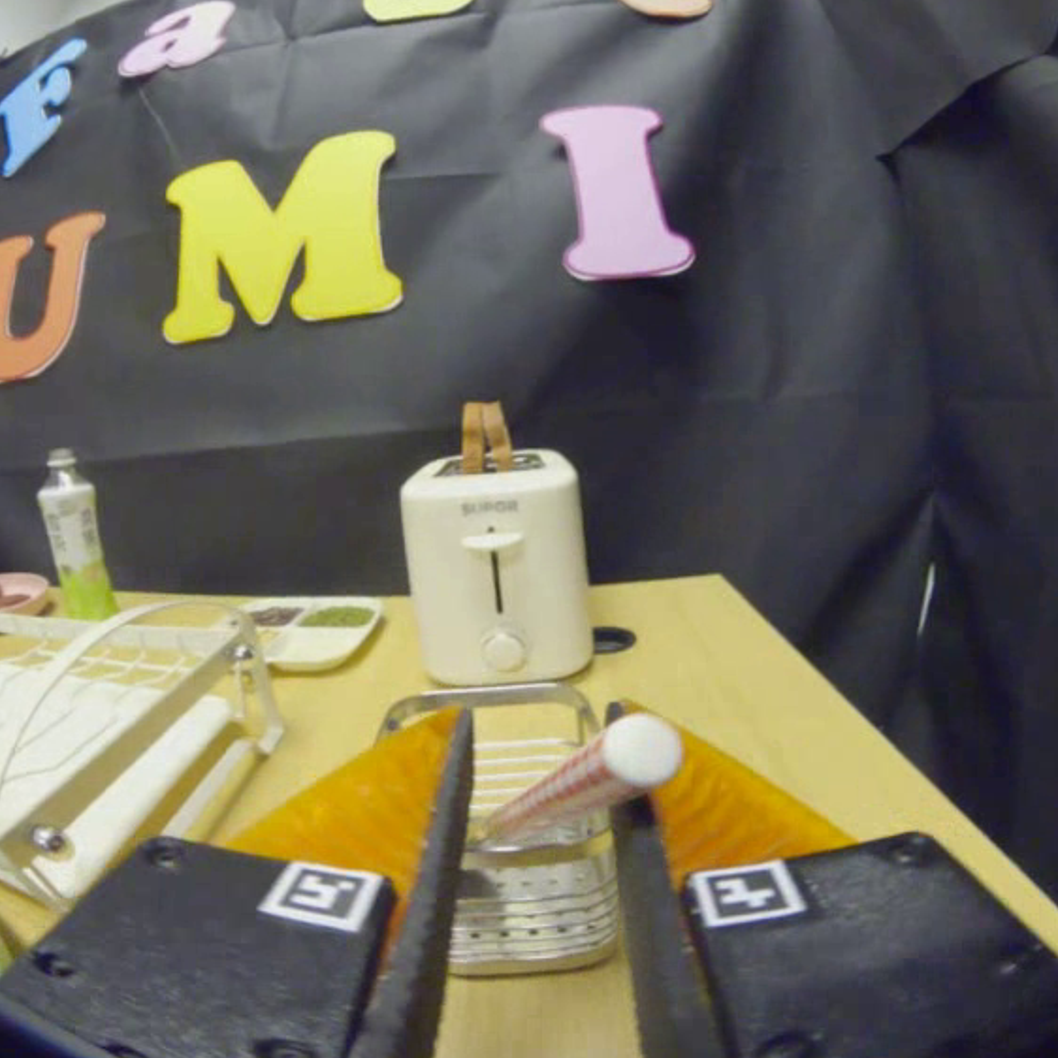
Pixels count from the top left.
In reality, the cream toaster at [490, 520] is 0.115 m wide.
